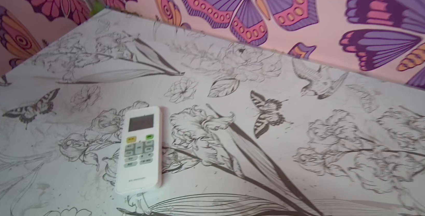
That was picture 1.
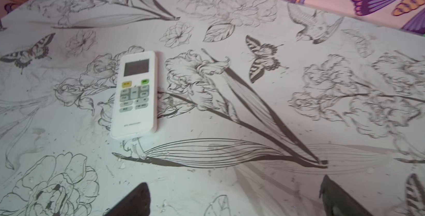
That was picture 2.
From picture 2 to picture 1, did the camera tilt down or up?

Up.

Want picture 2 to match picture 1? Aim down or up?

Up.

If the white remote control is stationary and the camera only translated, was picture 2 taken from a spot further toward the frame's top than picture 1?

No.

